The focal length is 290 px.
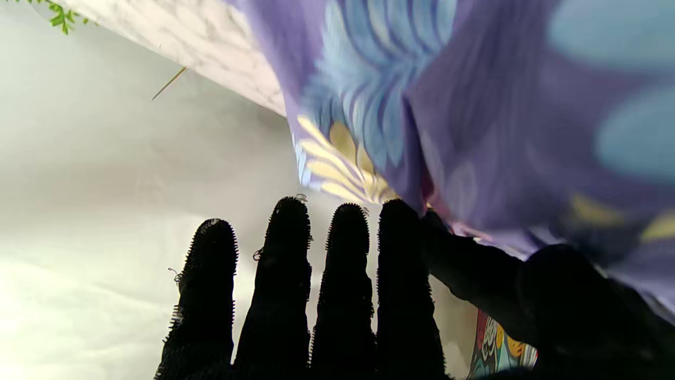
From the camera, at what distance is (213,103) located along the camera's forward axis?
0.563m

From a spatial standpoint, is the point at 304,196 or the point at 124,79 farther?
the point at 304,196

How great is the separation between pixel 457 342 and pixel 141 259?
3.156ft

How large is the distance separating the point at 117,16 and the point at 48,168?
0.937 feet

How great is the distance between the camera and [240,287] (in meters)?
0.659

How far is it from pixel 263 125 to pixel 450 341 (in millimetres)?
891

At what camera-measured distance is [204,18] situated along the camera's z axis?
0.254m

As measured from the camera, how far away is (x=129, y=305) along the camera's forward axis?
0.554 meters

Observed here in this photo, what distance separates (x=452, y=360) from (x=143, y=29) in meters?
1.148

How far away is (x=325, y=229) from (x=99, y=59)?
1.904 feet

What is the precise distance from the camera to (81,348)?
0.535 meters

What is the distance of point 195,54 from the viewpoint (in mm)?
365

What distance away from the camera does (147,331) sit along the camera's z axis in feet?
1.935

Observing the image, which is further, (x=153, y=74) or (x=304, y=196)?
(x=304, y=196)

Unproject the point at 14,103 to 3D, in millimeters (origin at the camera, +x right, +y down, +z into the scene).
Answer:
(-473, -134, 421)

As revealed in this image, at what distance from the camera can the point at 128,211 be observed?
50.6 centimetres

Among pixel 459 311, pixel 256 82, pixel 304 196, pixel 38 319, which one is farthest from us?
pixel 459 311

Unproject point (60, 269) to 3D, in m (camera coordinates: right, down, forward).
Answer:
(-0.452, 0.129, 0.475)

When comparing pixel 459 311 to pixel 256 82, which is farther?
pixel 459 311

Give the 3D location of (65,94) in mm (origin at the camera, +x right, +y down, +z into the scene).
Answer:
(-420, -156, 450)

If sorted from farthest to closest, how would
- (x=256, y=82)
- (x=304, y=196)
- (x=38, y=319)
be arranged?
1. (x=304, y=196)
2. (x=38, y=319)
3. (x=256, y=82)

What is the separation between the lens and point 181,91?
1.758 feet

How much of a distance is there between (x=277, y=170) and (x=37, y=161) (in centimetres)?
39.5
